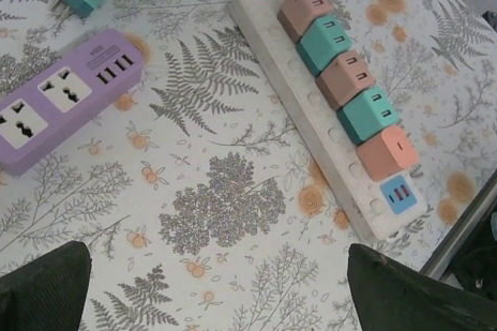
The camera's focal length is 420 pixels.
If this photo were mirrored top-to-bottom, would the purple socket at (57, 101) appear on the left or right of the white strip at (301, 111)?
Left.
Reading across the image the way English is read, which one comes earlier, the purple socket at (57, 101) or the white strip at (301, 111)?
The purple socket.
